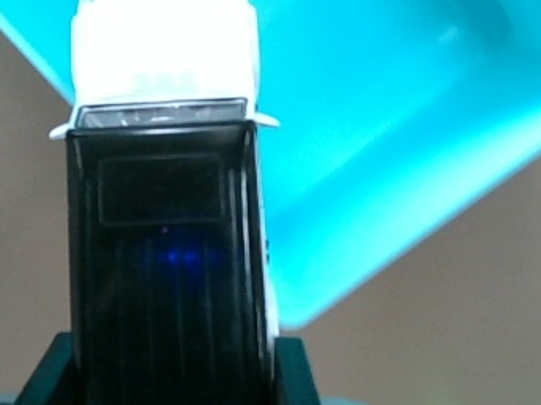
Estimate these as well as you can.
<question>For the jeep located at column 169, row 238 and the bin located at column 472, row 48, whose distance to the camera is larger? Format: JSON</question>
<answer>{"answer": "bin"}</answer>
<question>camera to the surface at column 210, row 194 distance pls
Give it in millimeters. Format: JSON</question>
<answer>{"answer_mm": 136}</answer>
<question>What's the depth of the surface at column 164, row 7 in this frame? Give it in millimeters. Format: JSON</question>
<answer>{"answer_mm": 148}</answer>
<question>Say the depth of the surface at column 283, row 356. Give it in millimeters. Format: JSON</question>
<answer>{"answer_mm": 147}</answer>
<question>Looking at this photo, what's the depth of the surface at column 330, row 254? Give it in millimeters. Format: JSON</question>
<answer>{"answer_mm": 370}</answer>
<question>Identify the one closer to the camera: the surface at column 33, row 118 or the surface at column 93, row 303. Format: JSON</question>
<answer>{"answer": "surface at column 93, row 303"}</answer>
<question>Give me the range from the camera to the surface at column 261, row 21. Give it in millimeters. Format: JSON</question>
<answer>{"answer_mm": 371}</answer>
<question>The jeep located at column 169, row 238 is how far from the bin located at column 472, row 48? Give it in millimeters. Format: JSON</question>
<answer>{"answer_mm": 336}</answer>
